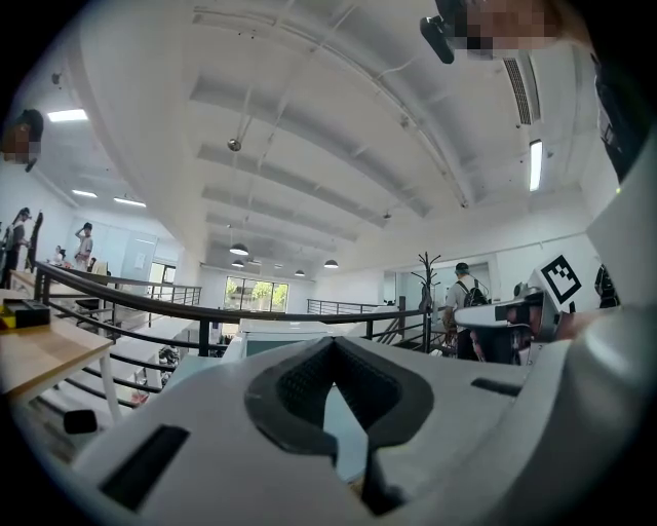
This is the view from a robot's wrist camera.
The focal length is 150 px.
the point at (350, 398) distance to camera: 8.0 centimetres
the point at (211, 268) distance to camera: 489.4 centimetres
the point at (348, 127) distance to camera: 199.7 centimetres
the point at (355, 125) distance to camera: 195.0 centimetres
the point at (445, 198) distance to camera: 329.1 centimetres
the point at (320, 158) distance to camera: 270.6 centimetres
